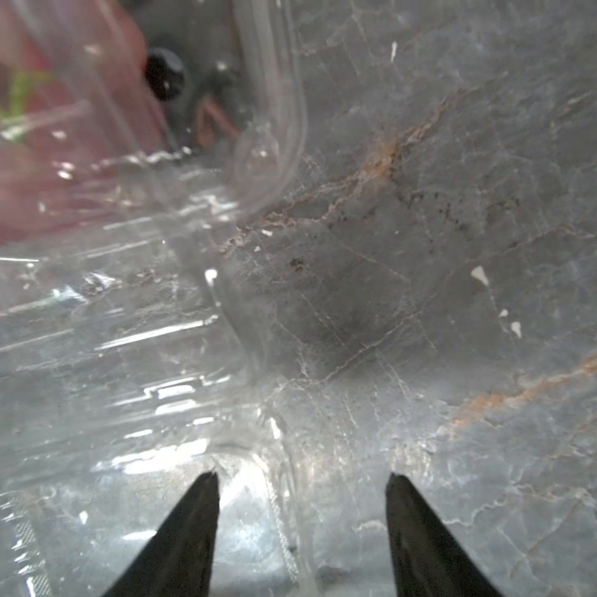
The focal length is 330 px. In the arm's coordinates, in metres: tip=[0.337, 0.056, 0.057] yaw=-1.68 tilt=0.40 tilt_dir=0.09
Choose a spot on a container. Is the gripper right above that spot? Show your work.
Container: pixel (41, 409)
Where the gripper would land: (318, 416)
Gap right in the image ≈ -0.127 m
Gap up in the image ≈ -0.001 m
Image right, in the arm's axes = (cos(yaw), sin(yaw)) = (cos(-1.68), sin(-1.68)) = (-0.109, -0.994)
Image up, in the arm's axes = (-sin(yaw), cos(yaw)) = (0.994, -0.109)
Move = gap right × image right + gap up × image up = -0.127 × (-0.109, -0.994) + (-0.001) × (0.994, -0.109) = (0.013, 0.126) m
Goal = tip + move = (0.337, 0.056) + (0.013, 0.126) = (0.350, 0.182) m
Distance to move = √(0.013² + 0.126²) = 0.127 m
Lined up (within 0.02 m)? 0.127 ≥ 0.02, so no
